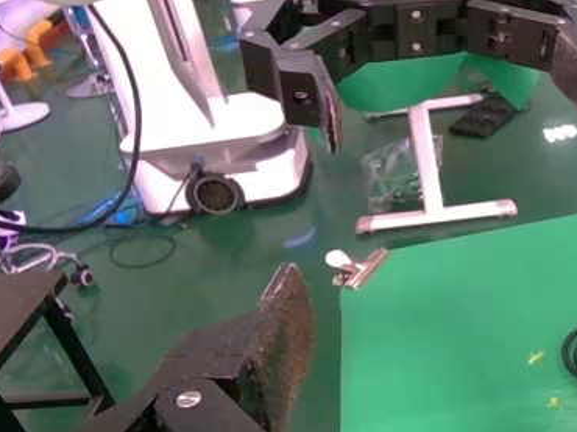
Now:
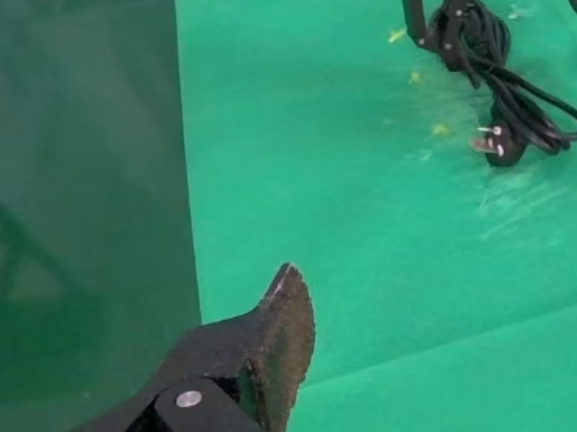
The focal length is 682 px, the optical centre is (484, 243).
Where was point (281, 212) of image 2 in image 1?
out of view
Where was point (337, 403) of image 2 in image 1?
out of view
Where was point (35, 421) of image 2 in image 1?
out of view
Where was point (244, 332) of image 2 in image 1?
on the gripper
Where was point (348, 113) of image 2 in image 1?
out of view
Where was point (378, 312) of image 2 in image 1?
out of view
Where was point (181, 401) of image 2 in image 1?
on the gripper
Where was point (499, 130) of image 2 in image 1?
out of view
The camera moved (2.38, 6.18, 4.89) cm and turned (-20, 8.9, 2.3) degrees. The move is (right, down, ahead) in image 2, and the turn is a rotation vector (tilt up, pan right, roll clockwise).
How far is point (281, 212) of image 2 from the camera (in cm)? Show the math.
Match in image 1: out of view, so can't triangulate
Estimated depth ≈ 47.4 cm
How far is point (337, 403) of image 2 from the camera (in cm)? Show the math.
Match in image 1: out of view, so can't triangulate
Estimated depth ≈ 39.1 cm
